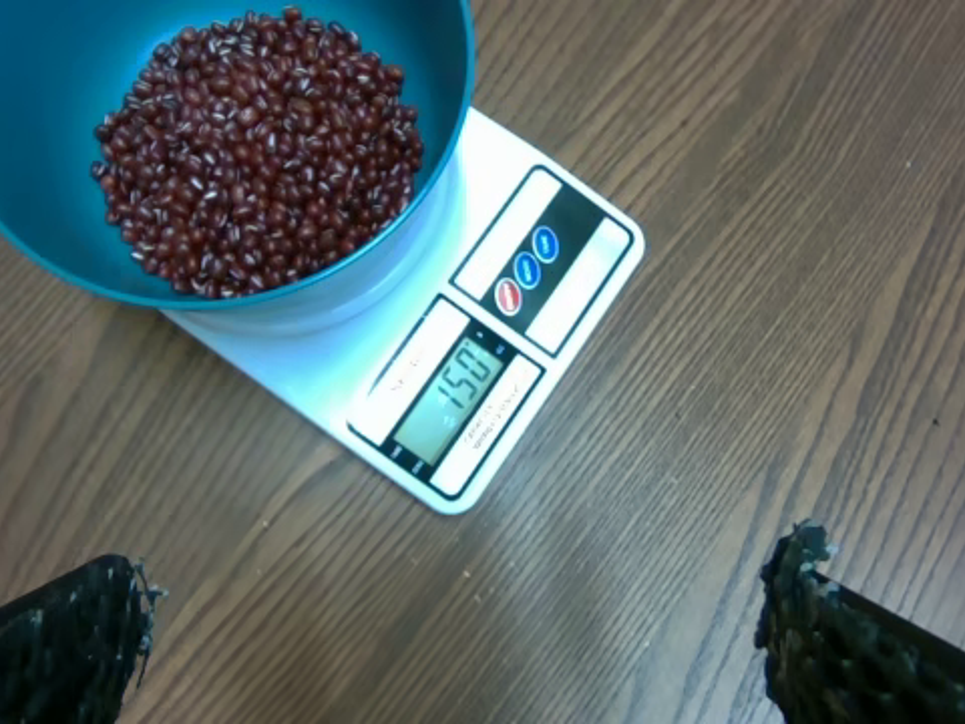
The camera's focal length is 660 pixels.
> Would the display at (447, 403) turn out too wide for fingers spreading to 1 cm? (Y/N)
Y.
> Toward the bowl at (45, 59) in the image: is the display moved up or down?
Up.
> Relative to the scale at (415, 352), is the bowl at (45, 59) up or down in the image?
Up.
